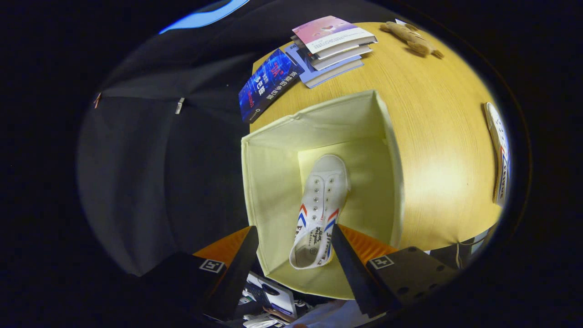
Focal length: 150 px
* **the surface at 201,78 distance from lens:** 21.5 inches.
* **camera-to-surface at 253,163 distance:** 8.7 inches.
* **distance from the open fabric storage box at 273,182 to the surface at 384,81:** 13.3 inches.
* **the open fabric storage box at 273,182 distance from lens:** 10.1 inches.
